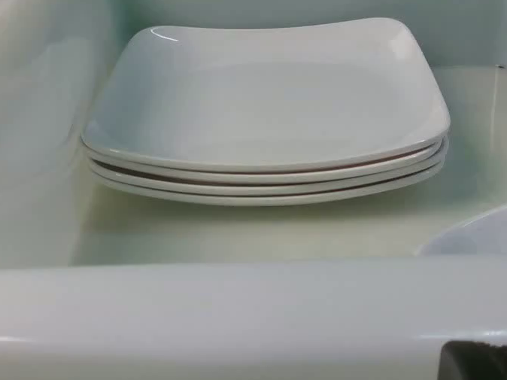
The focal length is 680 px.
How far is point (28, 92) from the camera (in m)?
0.370
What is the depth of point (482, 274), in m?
0.160
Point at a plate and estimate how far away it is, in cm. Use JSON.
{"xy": [291, 99], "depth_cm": 50.3}
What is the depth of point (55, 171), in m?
0.397
